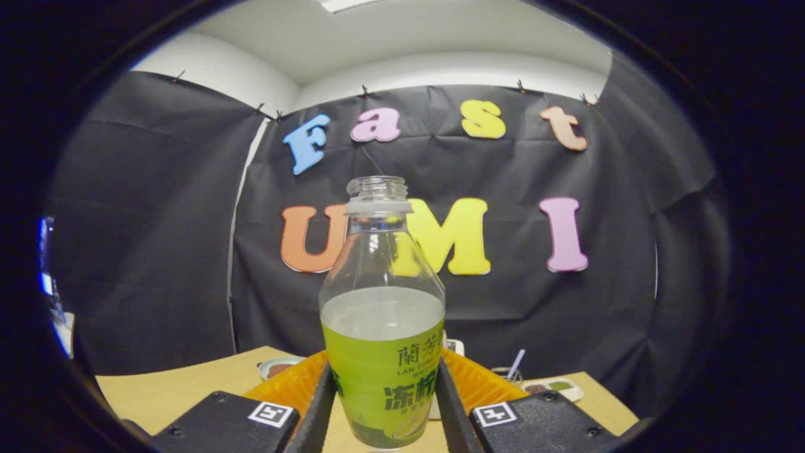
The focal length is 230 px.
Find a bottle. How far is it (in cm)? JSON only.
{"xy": [383, 295], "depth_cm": 9.8}
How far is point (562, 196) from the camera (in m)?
0.57
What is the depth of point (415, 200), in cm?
73.1
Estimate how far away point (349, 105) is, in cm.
87.0
